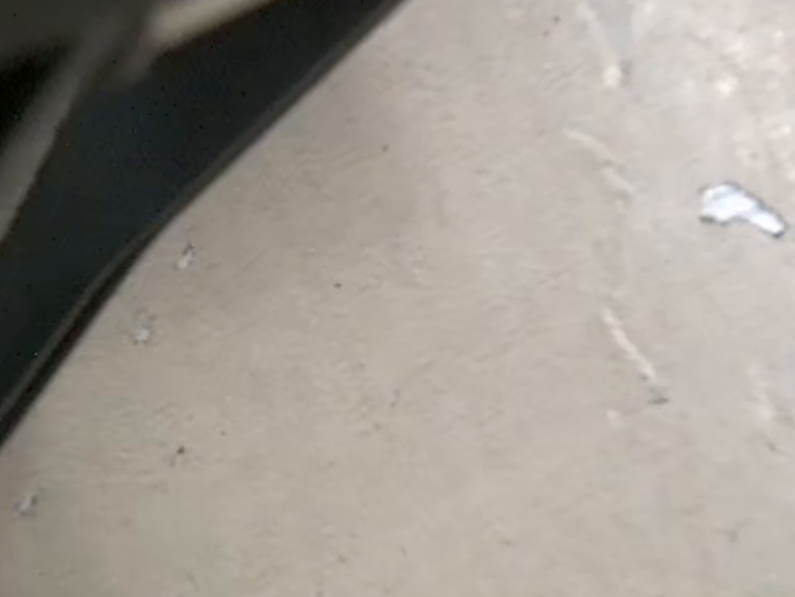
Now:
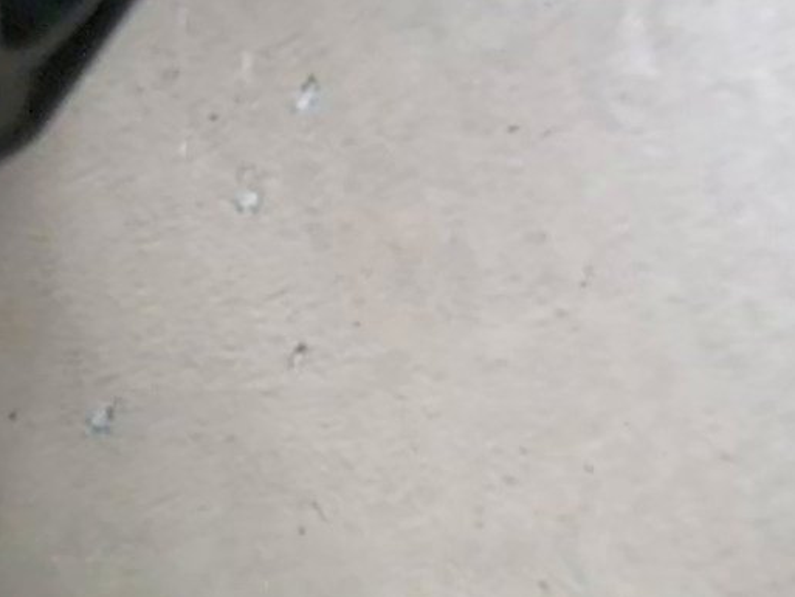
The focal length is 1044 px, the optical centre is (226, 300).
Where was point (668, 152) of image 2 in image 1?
[453, 305]
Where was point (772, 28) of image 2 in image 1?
[524, 215]
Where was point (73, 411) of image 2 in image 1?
[4, 500]
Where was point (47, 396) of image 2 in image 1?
out of view
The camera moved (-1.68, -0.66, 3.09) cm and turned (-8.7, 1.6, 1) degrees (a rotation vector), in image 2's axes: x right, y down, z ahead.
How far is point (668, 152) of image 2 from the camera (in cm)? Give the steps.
Same point in image 1: (453, 305)
Lens distortion: small, but non-square pixels can throw off triangulation
Depth ≈ 9.7 cm
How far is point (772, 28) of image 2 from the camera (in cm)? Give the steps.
Same point in image 1: (524, 215)
Lens distortion: small, but non-square pixels can throw off triangulation
Depth ≈ 9.4 cm
